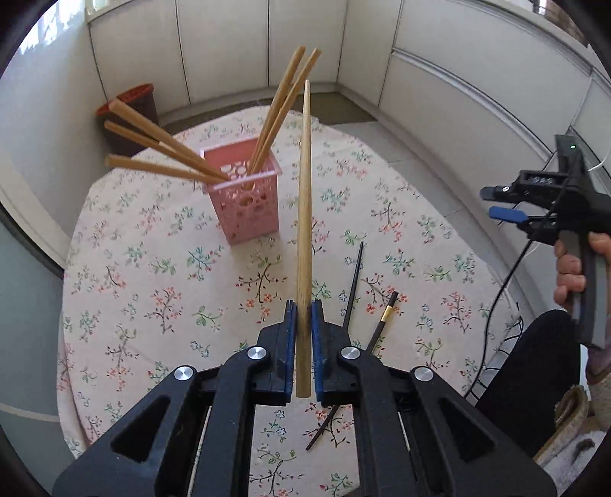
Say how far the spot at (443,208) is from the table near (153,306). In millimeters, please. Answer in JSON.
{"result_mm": 863}
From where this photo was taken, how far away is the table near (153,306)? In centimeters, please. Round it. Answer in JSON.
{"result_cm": 24}
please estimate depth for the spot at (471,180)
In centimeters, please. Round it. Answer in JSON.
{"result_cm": 64}
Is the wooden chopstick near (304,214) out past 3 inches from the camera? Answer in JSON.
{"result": true}
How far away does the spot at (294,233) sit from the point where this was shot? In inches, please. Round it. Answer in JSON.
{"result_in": 12}
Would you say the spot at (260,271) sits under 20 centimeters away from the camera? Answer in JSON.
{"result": false}
